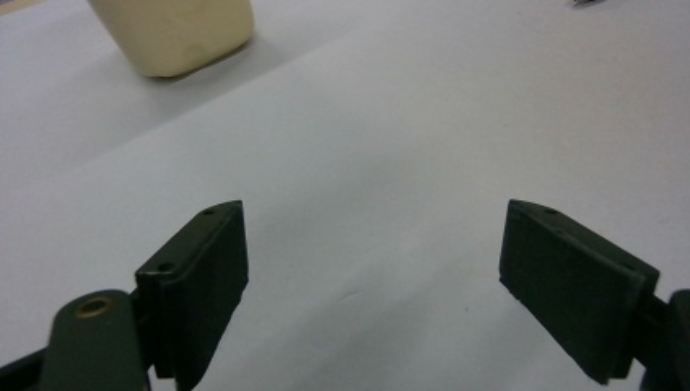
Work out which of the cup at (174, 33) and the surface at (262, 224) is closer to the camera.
the surface at (262, 224)
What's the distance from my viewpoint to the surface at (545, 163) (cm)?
16.4 centimeters
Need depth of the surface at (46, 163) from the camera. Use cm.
19.0 centimeters
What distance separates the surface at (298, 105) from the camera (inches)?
8.0 inches
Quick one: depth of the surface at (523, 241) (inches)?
3.4 inches
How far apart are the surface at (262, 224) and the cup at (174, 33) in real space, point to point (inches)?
5.0 inches
